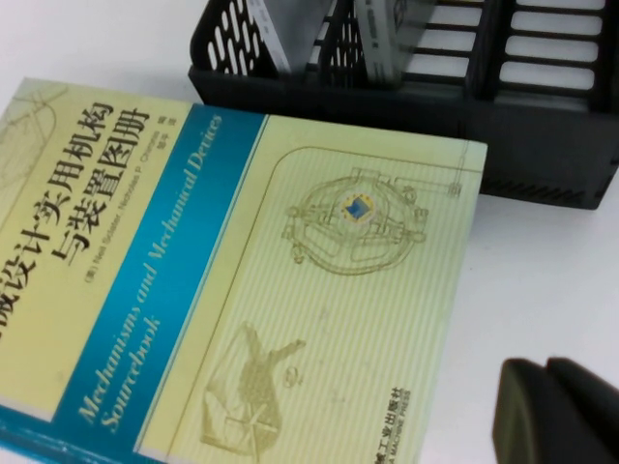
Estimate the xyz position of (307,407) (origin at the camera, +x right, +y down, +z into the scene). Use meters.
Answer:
(0.000, 0.066, 0.239)

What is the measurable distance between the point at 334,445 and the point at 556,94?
29.3 cm

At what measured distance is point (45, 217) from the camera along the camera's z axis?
0.30 metres

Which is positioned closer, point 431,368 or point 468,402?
point 431,368

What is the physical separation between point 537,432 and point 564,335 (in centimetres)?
27.3

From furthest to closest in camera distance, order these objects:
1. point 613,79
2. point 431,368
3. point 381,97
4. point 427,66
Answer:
point 427,66, point 613,79, point 381,97, point 431,368

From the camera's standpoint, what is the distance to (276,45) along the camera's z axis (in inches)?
14.35

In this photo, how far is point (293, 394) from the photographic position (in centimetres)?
24.2

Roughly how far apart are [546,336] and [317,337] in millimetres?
160

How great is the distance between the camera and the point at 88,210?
11.68 inches

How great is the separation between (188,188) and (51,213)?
72 millimetres

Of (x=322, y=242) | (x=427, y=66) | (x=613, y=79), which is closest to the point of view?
(x=322, y=242)

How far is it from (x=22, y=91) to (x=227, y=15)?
134 mm

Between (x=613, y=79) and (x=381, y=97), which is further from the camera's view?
(x=613, y=79)

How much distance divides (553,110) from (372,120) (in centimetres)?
9.3

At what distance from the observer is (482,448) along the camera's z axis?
1.055ft

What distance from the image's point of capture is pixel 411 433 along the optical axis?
228mm

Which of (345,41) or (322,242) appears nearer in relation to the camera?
(322,242)

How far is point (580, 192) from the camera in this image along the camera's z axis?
13.63 inches

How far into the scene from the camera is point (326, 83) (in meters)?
0.34

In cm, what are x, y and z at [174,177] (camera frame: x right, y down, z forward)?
(-6.6, -3.4, 29.6)

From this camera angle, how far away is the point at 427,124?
1.052 feet

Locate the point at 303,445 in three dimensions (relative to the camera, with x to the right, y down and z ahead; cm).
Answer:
(-0.1, 7.9, 23.3)
